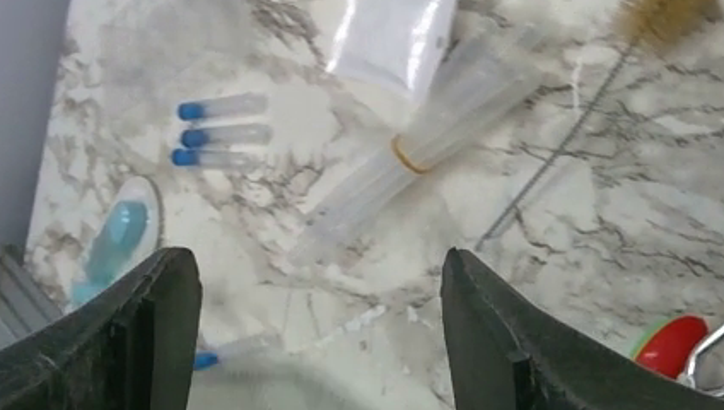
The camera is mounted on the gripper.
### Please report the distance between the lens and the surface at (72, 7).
approximately 0.670m

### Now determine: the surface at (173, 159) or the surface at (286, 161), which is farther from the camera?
the surface at (173, 159)

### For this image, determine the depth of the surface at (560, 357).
approximately 0.089m

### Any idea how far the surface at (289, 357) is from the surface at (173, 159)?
approximately 0.168m

